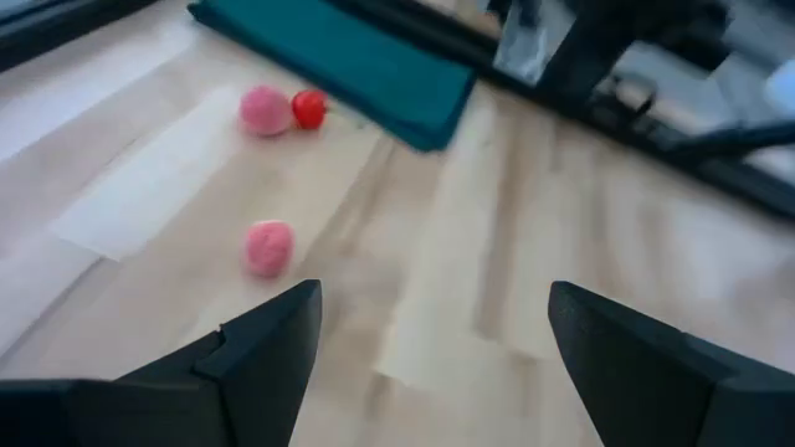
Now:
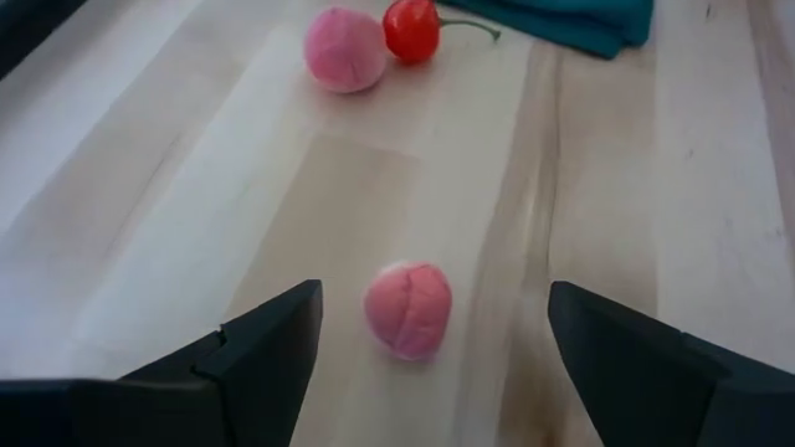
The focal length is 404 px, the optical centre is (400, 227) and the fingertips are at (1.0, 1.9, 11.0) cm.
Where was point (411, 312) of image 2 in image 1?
[268, 243]
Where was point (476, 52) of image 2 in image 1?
[346, 131]
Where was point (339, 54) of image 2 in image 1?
[261, 111]
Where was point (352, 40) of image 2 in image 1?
[270, 106]
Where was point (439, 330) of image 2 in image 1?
[281, 256]
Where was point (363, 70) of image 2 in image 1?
[274, 124]
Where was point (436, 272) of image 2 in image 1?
[287, 228]
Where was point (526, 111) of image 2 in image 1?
[366, 169]
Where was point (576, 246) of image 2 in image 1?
[372, 245]
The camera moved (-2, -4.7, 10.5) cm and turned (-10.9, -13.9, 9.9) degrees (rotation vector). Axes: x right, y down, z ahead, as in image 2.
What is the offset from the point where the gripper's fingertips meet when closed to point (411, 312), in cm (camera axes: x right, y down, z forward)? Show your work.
Same point in image 1: (268, 243)
Lens distortion: small
With the camera's turn undone = (268, 243) rotated by (10.9, 13.9, -9.9) degrees = (368, 180)
Disparity in y = 180 - 312 = -132 px
Pixels from centre = 180 - 227 = -47 px
Depth = (focal length × move down - pixels from centre × move ahead) / disparity = (404 × (-4.7) - (-47) × 10.5) / (-132) = (-1898.8 - (-493.5)) / (-132) = -1405.3 / (-132) = 10.6 cm
Right of the camera = (x - centre x) × depth / focal length = (411 - 400) × 10.6 / 404 = 0.3 cm
Down from the camera = (y - centre y) × depth / focal length = (312 - 227) × 10.6 / 404 = 2.2 cm
From the fingertips = (right, down, depth) - fingertips = (0.3, 2.2, 10.6) - (1.0, 1.9, 11.0) = (-0.7, 0.3, -0.4) cm
Between the fingers? yes
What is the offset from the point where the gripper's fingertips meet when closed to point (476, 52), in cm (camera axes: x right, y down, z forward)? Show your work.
Same point in image 1: (346, 131)
Lens distortion: small
With the camera's turn undone = (346, 131) rotated by (10.9, 13.9, -9.9) degrees = (420, 49)
Disparity in x = 420 - 476 = -56 px
Pixels from centre = 420 - 400 = 20 px
Depth = (focal length × move right - pixels from centre × move ahead) / disparity = (404 × (-2) - 20 × 10.5) / (-56) = (-808 - 210) / (-56) = -1018 / (-56) = 18.2 cm
Right of the camera = (x - centre x) × depth / focal length = (476 - 400) × 18.2 / 404 = 3.4 cm
Down from the camera = (y - centre y) × depth / focal length = (52 - 227) × 18.2 / 404 = -7.9 cm
From the fingertips = (right, down, depth) - fingertips = (3.4, -7.9, 18.2) - (1.0, 1.9, 11.0) = (2.4, -9.8, 7.2) cm
Between the fingers? no
